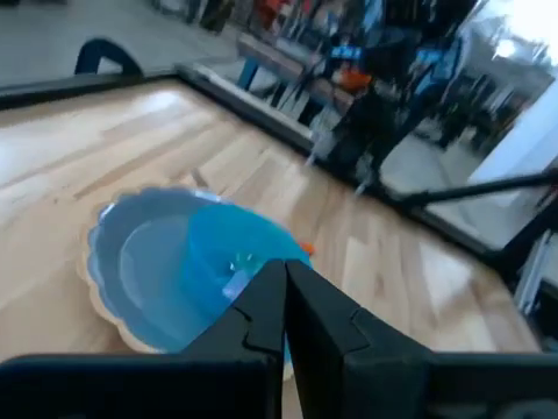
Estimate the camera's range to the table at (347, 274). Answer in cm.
Somewhere near 46.2 cm.
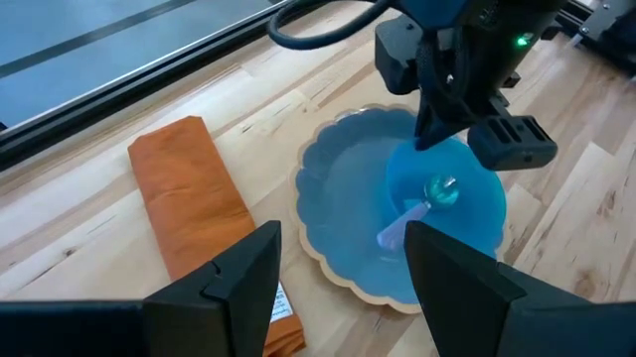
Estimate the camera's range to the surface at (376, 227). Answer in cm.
Somewhere near 31.7 cm.
